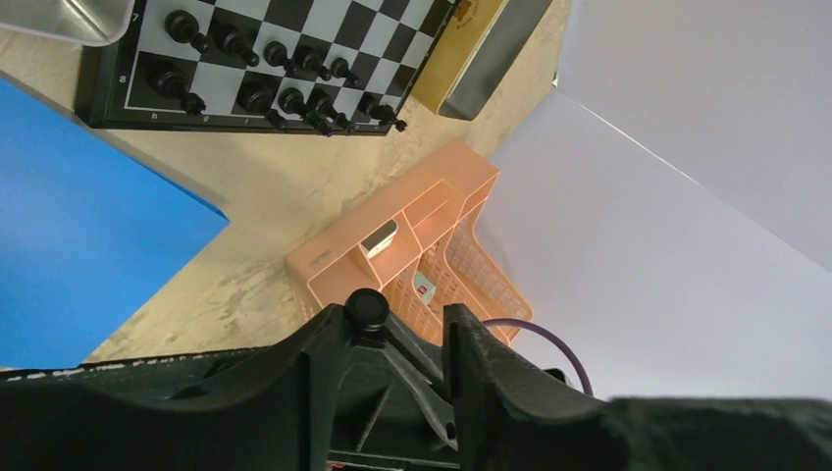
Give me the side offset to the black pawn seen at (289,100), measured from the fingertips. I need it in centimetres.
9 cm left
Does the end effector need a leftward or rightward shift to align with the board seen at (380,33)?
Left
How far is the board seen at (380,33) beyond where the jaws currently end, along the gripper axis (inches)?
10 in
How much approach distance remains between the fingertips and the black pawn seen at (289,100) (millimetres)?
190 mm
